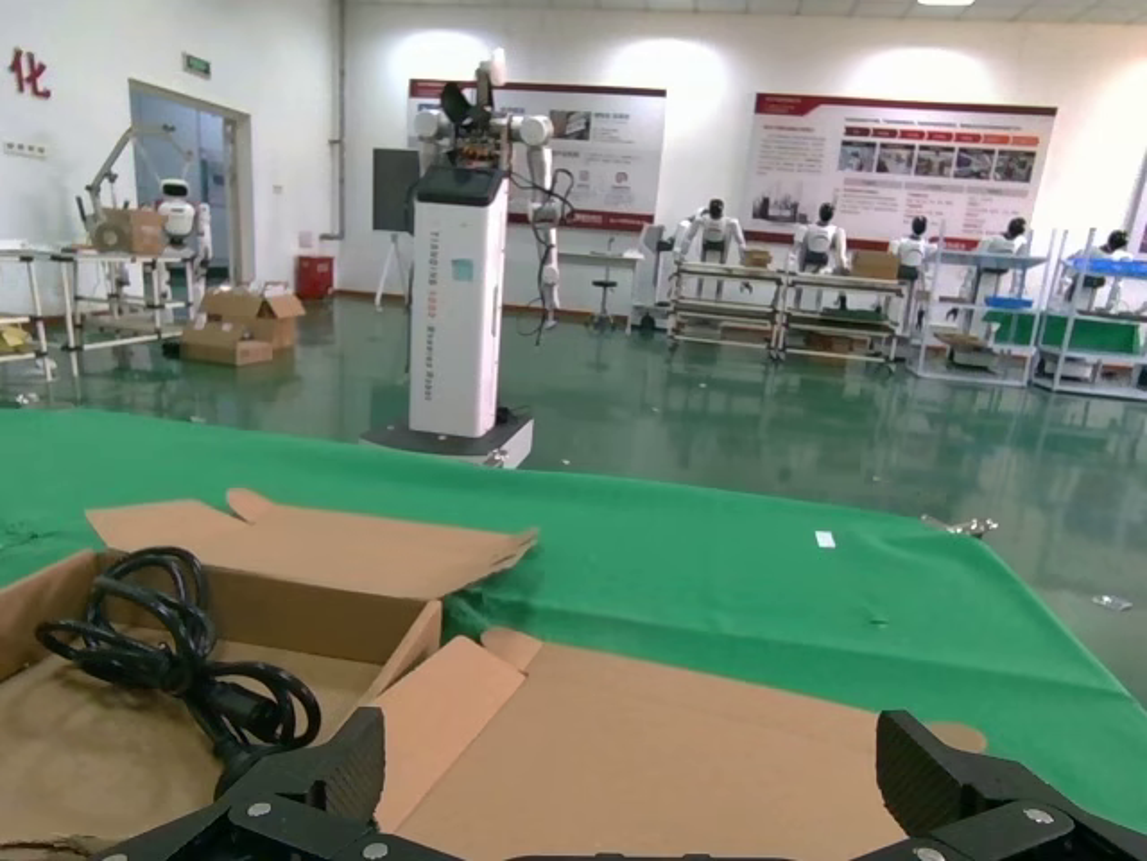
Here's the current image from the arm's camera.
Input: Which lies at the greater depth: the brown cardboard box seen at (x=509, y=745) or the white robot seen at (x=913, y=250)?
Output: white robot
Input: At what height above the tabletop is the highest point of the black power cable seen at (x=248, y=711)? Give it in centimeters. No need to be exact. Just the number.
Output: 6
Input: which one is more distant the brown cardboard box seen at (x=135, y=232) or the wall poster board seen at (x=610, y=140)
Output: wall poster board
